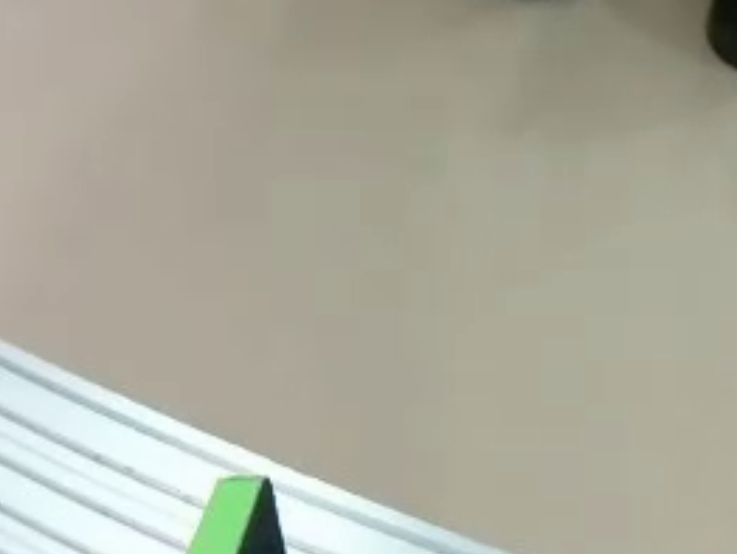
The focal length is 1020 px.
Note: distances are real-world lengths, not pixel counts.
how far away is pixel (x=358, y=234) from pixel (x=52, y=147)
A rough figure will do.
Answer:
About 0.18 meters
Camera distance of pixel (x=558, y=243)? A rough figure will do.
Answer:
About 0.52 meters
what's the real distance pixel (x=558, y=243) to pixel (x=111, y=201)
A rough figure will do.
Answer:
About 0.24 meters
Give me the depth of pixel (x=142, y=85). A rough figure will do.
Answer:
About 0.56 meters
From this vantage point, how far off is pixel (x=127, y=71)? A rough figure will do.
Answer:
About 0.56 meters
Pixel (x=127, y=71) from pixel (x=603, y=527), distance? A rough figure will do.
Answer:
About 0.36 meters
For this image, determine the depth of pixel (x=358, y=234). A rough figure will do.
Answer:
About 0.53 meters
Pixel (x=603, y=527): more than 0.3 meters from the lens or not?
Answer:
Yes
